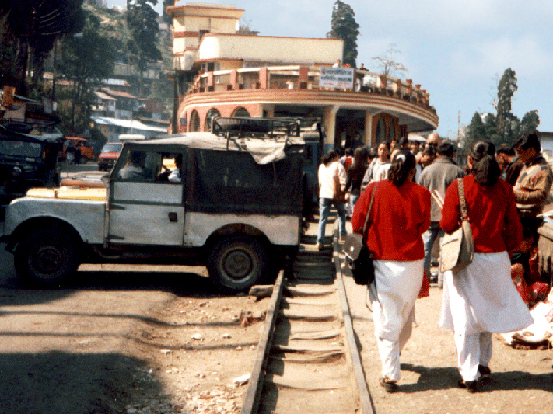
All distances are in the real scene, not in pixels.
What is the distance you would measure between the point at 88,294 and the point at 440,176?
4897 mm

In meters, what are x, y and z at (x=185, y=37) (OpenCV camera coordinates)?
(-8.09, -15.08, 62.23)

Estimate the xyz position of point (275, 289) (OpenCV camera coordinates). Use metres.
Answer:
(-0.01, 1.06, 8.86)

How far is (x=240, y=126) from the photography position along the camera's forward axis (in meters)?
10.3

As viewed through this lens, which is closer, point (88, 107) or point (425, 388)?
point (425, 388)

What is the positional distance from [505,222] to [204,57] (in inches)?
1682

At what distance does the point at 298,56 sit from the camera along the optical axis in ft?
144

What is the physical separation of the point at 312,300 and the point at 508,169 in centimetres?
301

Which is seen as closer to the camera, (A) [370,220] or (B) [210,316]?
(A) [370,220]

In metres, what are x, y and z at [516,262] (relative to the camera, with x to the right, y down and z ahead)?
(2.52, 0.58, 7.26)

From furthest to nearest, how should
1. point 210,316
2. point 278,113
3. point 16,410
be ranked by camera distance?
1. point 278,113
2. point 210,316
3. point 16,410

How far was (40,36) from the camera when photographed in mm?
54950

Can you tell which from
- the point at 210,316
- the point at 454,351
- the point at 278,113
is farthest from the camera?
the point at 278,113

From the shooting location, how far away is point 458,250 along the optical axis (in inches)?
202

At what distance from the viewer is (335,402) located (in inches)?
219

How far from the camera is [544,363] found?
6153 millimetres

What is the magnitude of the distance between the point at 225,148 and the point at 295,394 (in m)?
4.46

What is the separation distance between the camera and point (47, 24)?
54.0 meters

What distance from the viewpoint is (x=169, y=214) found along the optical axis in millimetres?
9457

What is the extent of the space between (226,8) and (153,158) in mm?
55836

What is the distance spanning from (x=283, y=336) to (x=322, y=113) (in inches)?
1108

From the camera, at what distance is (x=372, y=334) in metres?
7.31

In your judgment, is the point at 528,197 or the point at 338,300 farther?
the point at 338,300
